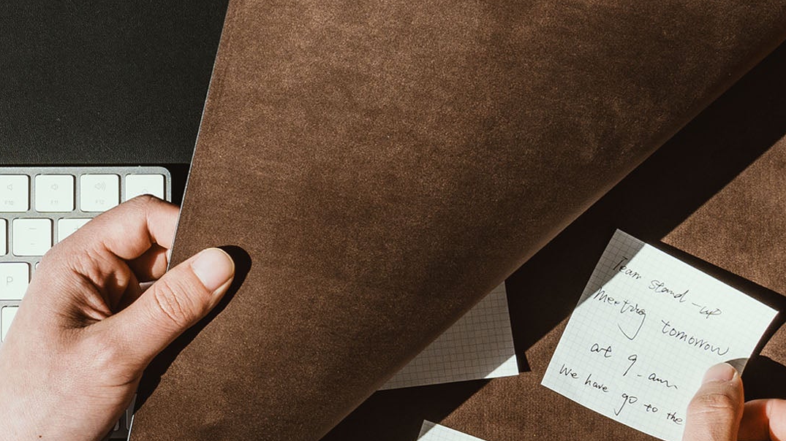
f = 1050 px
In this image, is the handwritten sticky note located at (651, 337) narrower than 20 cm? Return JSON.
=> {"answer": true}
